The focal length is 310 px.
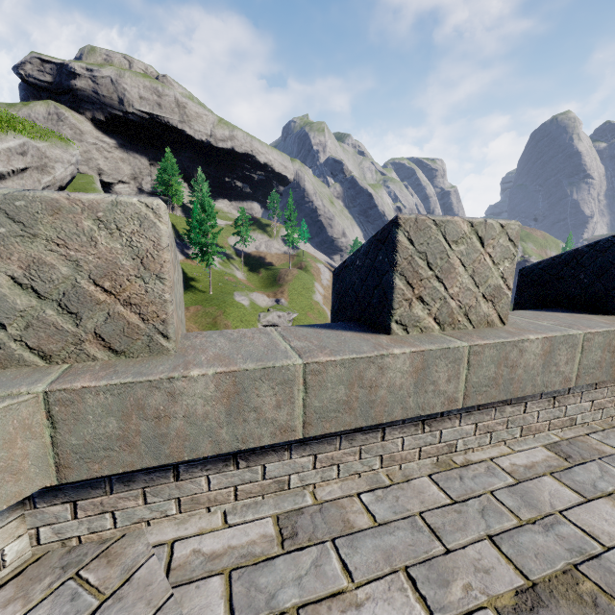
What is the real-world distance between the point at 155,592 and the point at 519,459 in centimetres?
283

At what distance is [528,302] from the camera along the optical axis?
445 cm

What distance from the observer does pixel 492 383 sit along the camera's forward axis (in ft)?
8.32

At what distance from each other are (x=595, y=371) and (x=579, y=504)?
4.53 feet

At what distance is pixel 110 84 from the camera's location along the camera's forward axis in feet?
182

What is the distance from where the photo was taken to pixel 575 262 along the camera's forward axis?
12.7 feet

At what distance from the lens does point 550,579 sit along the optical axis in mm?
1700

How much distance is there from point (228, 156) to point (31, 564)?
80741mm

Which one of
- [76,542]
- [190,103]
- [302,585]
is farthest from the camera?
[190,103]

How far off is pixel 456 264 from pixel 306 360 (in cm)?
162

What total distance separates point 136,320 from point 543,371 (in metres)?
3.28

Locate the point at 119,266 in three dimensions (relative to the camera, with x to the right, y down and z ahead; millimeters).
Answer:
(-1120, -244, 1834)

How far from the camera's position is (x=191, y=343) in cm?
227

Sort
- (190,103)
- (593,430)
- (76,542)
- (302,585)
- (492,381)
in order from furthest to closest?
(190,103) → (593,430) → (492,381) → (76,542) → (302,585)

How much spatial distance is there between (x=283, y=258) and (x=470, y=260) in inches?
2908

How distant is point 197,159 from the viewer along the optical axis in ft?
229

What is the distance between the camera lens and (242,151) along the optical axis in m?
72.2

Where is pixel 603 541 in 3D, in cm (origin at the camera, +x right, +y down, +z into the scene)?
(185, 146, 192)

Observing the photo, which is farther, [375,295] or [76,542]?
[375,295]

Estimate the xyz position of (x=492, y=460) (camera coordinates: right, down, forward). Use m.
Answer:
(1.60, 1.33, 2.66)

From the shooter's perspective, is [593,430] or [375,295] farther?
[593,430]

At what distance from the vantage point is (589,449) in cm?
283
